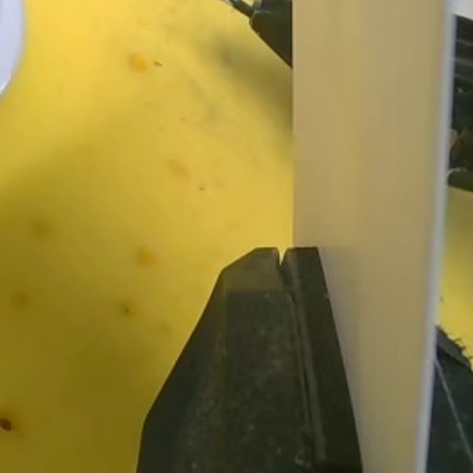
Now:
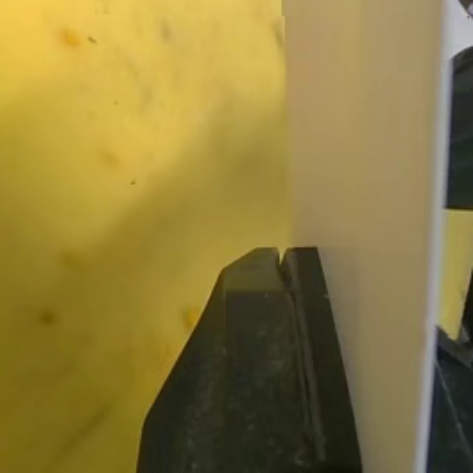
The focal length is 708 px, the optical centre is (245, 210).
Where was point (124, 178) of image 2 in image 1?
[194, 185]
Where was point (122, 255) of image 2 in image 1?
[195, 254]
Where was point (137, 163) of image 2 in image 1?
[205, 173]
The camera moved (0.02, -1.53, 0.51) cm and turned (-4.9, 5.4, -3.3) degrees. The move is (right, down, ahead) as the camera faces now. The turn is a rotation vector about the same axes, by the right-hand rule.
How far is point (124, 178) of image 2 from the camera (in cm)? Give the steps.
In image 1: (194, 185)
Lens distortion: small
Corrected for the turn = (194, 185) rotated by (4.9, -5.4, 3.3) degrees = (129, 118)
Shift in y = 118 - 178 = -60 px
Pixels from centre = 118 - 210 = -92 px
Depth = (focal length * move down - pixels from centre * move ahead) / shift = (708 * (-1.53) - (-92) * 0.51) / (-60) = (-1083.24 - (-46.92)) / (-60) = -1036.32 / (-60) = 17.3 cm
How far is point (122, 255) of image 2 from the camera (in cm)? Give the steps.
In image 1: (195, 254)
Lens distortion: small
Corrected for the turn = (195, 254) rotated by (4.9, -5.4, 3.3) degrees = (127, 189)
Shift in y = 189 - 255 = -66 px
Pixels from centre = 189 - 210 = -21 px
Depth = (focal length * move down - pixels from centre * move ahead) / shift = (708 * (-1.53) - (-21) * 0.51) / (-66) = (-1083.24 - (-10.71)) / (-66) = -1072.53 / (-66) = 16.3 cm
